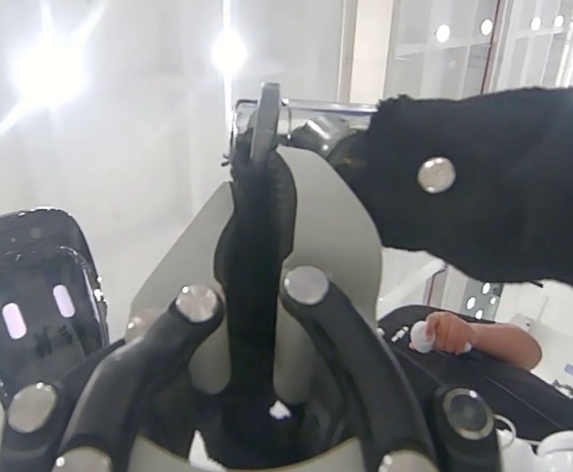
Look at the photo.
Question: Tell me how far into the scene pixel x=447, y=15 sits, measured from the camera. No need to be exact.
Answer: I'd say 221 inches.

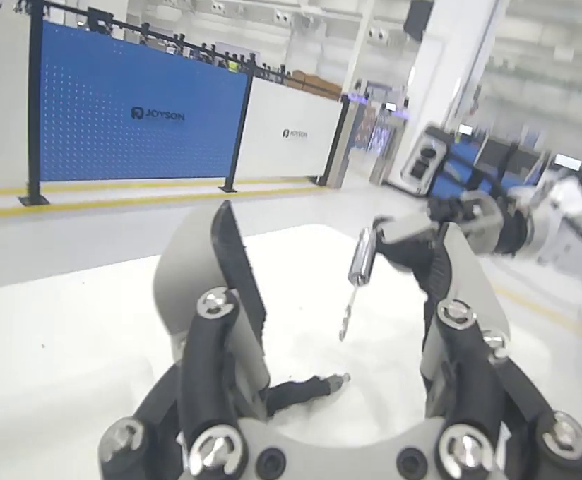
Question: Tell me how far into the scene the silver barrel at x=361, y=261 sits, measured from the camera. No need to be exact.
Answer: I'd say 11 inches.

